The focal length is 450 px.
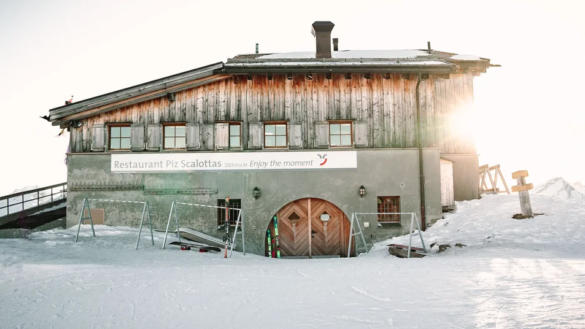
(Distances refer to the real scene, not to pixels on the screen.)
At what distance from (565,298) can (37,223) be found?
17.9m

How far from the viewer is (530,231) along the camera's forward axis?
45.9 ft

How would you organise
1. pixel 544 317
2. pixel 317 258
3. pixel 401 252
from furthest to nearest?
1. pixel 317 258
2. pixel 401 252
3. pixel 544 317

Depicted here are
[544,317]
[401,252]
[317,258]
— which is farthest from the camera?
[317,258]

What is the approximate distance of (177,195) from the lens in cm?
1686

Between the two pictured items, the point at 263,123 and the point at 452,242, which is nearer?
the point at 452,242

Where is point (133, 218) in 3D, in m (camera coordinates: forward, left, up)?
(16.85, 5.84, -1.97)

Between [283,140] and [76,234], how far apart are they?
7.64 metres

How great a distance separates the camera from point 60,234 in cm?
1423

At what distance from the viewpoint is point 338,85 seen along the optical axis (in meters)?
17.3

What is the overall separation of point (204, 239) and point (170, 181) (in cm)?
259

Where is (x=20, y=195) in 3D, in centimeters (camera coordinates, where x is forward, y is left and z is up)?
(1717, 1007, -114)

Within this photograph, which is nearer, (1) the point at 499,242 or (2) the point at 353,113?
(1) the point at 499,242

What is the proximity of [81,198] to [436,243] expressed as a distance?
1285 centimetres

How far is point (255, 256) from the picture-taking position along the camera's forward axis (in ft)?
49.8

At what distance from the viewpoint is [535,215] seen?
15.1 metres

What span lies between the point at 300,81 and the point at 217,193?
531 cm

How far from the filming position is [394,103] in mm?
17246

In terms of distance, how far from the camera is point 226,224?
52.8 ft

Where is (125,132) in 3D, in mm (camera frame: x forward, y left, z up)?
(17340, 6337, 1237)

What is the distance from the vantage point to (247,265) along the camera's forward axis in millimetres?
11774

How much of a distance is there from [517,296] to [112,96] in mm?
14926
